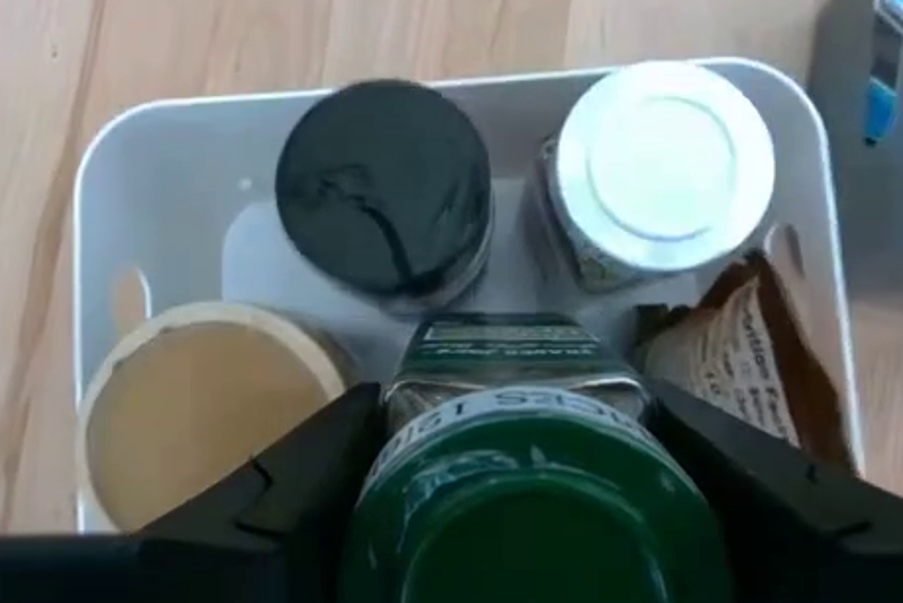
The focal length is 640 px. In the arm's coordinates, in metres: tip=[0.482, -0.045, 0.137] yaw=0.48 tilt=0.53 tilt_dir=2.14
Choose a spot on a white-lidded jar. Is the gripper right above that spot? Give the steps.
White-lidded jar: at (660, 164)
Going straight down, the gripper lands at: (505, 407)
Offset right in the image ~ 0.033 m
Offset up in the image ~ 0.048 m
Image right, in the arm's axes = (cos(yaw), sin(yaw)) = (cos(0.48), sin(0.48)) = (0.887, 0.462)
Image up, in the arm's axes = (-sin(yaw), cos(yaw)) = (-0.462, 0.887)
Move = offset right * image right + offset up * image up = 0.033 * (0.887, 0.462) + 0.048 * (-0.462, 0.887) = (0.007, 0.058) m
Goal = tip + move = (0.482, -0.045) + (0.007, 0.058) = (0.489, 0.013) m
Distance to move = sqrt(0.007**2 + 0.058**2) = 0.058 m
Lined up (within 0.02 m)? 0.058 >= 0.02, so no
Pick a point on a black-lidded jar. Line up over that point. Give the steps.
Black-lidded jar: at (383, 189)
Going straight down, the gripper lands at: (505, 407)
Offset right in the image ~ -0.023 m
Offset up in the image ~ 0.042 m
Image right, in the arm's axes = (cos(yaw), sin(yaw)) = (cos(0.48), sin(0.48)) = (0.887, 0.462)
Image up, in the arm's axes = (-sin(yaw), cos(yaw)) = (-0.462, 0.887)
Move = offset right * image right + offset up * image up = -0.023 * (0.887, 0.462) + 0.042 * (-0.462, 0.887) = (-0.040, 0.027) m
Goal = tip + move = (0.482, -0.045) + (-0.040, 0.027) = (0.442, -0.018) m
Distance to move = sqrt((-0.040)**2 + 0.027**2) = 0.048 m
Lined up to begin with (within 0.02 m)? 0.048 >= 0.02, so no
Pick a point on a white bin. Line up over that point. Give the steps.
White bin: at (108, 175)
Going straight down, the gripper lands at: (505, 407)
Offset right in the image ~ -0.104 m
Offset up in the image ~ 0.061 m
Image right, in the arm's axes = (cos(yaw), sin(yaw)) = (cos(0.48), sin(0.48)) = (0.887, 0.462)
Image up, in the arm's axes = (-sin(yaw), cos(yaw)) = (-0.462, 0.887)
Move = offset right * image right + offset up * image up = -0.104 * (0.887, 0.462) + 0.061 * (-0.462, 0.887) = (-0.120, 0.006) m
Goal = tip + move = (0.482, -0.045) + (-0.120, 0.006) = (0.362, -0.039) m
Distance to move = sqrt((-0.120)**2 + 0.006**2) = 0.120 m
Lined up to begin with (within 0.02 m)? 0.120 >= 0.02, so no
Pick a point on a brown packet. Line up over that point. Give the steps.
Brown packet: at (752, 366)
Going straight down, the gripper lands at: (505, 407)
Offset right in the image ~ 0.055 m
Offset up in the image ~ 0.008 m
Image right, in the arm's axes = (cos(yaw), sin(yaw)) = (cos(0.48), sin(0.48)) = (0.887, 0.462)
Image up, in the arm's axes = (-sin(yaw), cos(yaw)) = (-0.462, 0.887)
Move = offset right * image right + offset up * image up = 0.055 * (0.887, 0.462) + 0.008 * (-0.462, 0.887) = (0.045, 0.033) m
Goal = tip + move = (0.482, -0.045) + (0.045, 0.033) = (0.527, -0.012) m
Distance to move = sqrt(0.045**2 + 0.033**2) = 0.056 m
Lined up to begin with (within 0.02 m)? 0.056 >= 0.02, so no
